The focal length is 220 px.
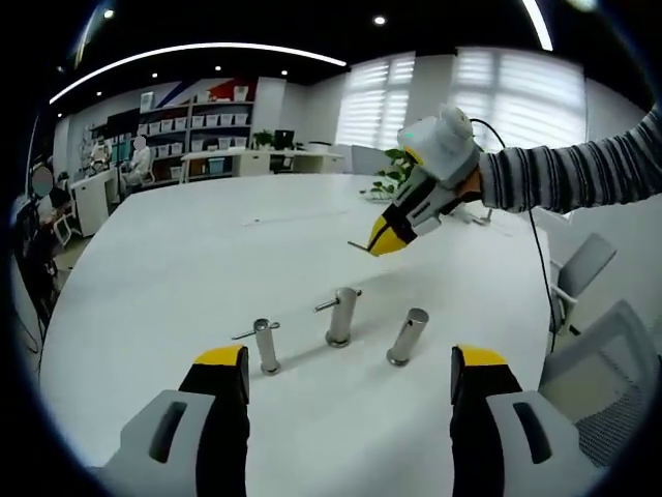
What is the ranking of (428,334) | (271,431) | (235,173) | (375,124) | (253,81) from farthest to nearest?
1. (253,81)
2. (375,124)
3. (235,173)
4. (428,334)
5. (271,431)

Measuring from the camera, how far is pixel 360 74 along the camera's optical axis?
324.0 centimetres

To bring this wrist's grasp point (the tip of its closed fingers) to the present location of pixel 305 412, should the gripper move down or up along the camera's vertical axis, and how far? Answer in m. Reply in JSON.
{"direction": "down", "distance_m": 0.073}

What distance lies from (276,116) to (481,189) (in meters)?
5.600

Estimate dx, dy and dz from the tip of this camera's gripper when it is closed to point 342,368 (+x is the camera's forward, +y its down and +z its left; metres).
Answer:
(0.076, 0.052, 0.005)

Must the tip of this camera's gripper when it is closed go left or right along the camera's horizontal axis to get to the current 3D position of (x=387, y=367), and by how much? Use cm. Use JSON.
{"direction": "right", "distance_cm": 4.0}

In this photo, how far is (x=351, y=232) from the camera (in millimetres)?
487

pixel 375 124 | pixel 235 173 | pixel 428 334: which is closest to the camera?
pixel 428 334

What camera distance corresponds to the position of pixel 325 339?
0.222 metres

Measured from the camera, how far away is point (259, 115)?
4.141 meters

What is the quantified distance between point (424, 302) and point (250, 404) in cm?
25.7

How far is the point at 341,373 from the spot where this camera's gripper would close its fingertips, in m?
0.089

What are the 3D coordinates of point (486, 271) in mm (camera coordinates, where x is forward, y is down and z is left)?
(416, 41, -319)

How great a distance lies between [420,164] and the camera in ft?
0.661

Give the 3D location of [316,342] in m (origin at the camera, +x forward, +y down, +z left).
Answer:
(0.215, 0.093, 0.029)

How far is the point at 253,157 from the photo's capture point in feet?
8.108

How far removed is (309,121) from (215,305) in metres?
5.675

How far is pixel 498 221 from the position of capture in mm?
973

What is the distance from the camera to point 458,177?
0.193m

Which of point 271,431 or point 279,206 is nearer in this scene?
point 271,431

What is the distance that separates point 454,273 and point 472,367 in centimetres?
34.5

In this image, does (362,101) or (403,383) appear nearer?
(403,383)

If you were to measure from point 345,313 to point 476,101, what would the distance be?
2892 millimetres

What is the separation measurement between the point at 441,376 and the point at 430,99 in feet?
10.541

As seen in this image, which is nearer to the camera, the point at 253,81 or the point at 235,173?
the point at 235,173

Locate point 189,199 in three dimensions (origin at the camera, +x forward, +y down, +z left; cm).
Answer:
(57.1, -17.6, 50.3)

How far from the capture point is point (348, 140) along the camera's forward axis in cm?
383.5
